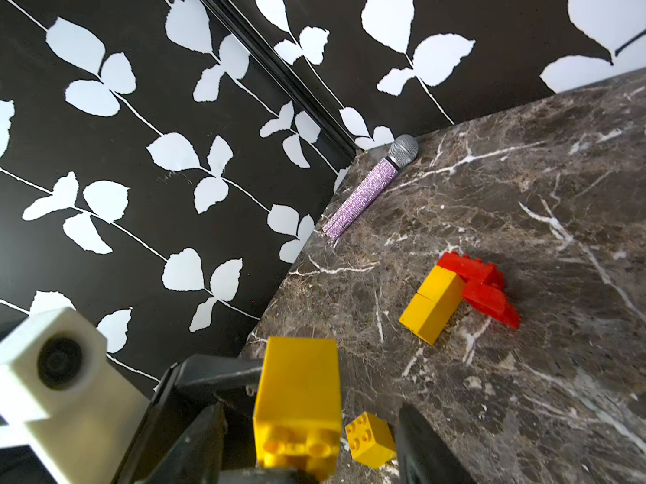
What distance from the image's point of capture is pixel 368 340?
414mm

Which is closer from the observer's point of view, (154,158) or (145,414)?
(145,414)

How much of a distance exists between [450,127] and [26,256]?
82.0 centimetres

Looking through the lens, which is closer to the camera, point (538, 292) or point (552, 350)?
point (552, 350)

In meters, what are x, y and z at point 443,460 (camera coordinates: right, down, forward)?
(0.028, 0.048, 0.070)

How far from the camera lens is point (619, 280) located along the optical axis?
0.849ft

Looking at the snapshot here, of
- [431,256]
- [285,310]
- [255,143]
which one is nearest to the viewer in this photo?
[431,256]

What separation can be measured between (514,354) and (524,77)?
38.4 centimetres

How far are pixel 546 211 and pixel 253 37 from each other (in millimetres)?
661

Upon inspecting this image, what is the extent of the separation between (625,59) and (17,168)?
36.44 inches

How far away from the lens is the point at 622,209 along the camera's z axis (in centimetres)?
28.6

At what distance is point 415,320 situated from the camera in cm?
33.8

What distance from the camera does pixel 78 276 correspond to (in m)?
0.554

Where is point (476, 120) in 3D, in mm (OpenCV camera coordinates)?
(253, -188, 509)

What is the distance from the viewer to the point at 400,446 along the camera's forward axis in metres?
0.087

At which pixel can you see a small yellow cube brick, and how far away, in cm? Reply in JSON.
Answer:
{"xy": [370, 439], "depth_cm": 29.0}

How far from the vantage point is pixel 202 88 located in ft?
2.097

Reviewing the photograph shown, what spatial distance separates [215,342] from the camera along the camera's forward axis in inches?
27.57
